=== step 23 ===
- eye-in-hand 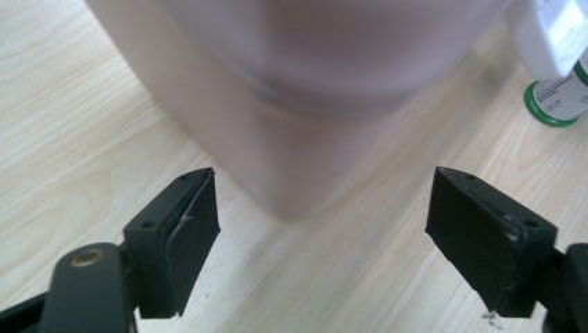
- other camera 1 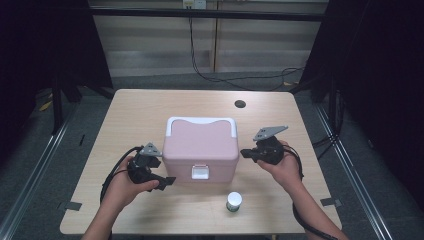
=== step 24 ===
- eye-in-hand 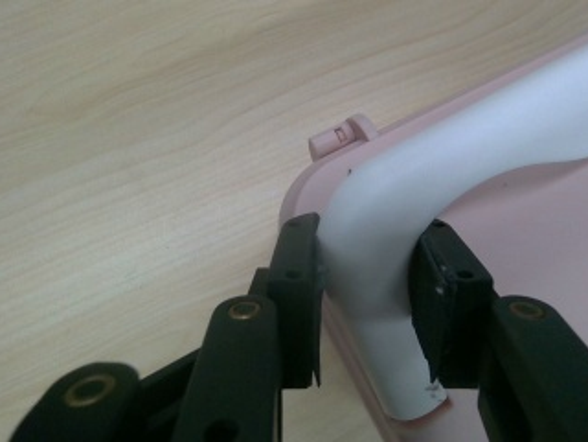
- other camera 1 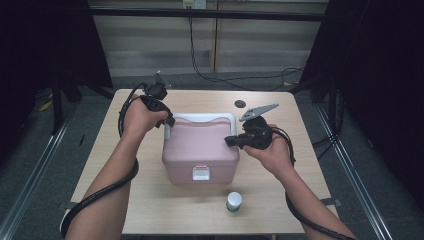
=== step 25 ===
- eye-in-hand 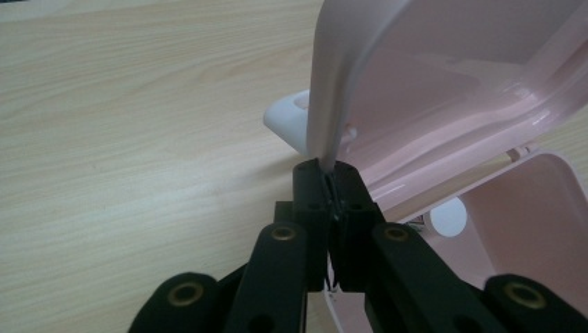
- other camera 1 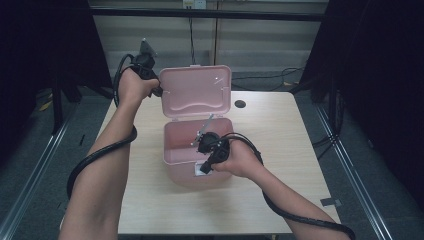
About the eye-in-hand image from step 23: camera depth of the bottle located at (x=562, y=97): 0.199 meters
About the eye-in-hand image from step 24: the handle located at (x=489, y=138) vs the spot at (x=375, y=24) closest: the handle located at (x=489, y=138)
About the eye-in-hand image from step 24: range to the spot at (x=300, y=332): 0.076 meters
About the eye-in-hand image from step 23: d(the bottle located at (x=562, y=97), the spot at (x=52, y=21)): 0.352 meters
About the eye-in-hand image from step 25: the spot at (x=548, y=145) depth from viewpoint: 0.387 meters
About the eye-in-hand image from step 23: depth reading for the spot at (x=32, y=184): 0.169 meters
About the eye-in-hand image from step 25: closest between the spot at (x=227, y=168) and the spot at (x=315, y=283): the spot at (x=315, y=283)
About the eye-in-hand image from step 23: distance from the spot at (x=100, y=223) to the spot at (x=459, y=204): 0.175 meters
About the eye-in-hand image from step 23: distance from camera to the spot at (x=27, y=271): 0.154 meters
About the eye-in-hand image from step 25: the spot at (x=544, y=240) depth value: 0.282 meters
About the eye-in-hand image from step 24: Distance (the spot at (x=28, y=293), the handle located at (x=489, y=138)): 0.270 meters
